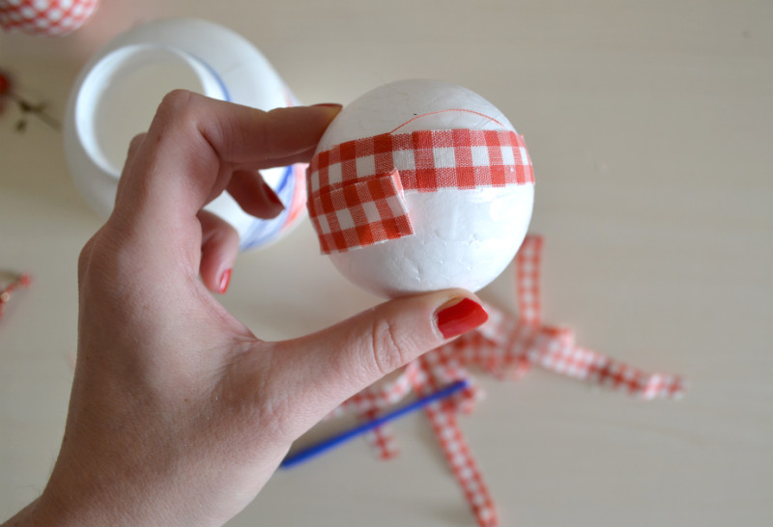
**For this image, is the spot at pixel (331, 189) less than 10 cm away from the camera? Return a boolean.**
false

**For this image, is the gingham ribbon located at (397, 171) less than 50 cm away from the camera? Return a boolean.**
true

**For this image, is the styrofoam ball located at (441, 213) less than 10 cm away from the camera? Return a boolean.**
false

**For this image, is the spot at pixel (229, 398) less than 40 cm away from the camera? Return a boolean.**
true

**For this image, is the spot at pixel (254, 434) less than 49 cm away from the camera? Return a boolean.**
true

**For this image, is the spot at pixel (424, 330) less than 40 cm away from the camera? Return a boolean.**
true

